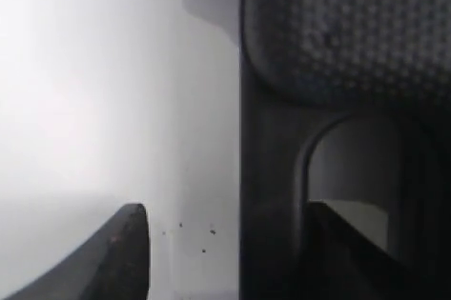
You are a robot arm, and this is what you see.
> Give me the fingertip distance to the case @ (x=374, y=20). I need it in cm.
7.1 centimeters in a straight line.
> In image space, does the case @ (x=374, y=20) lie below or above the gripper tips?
The case @ (x=374, y=20) appears above the gripper tips in the picture.
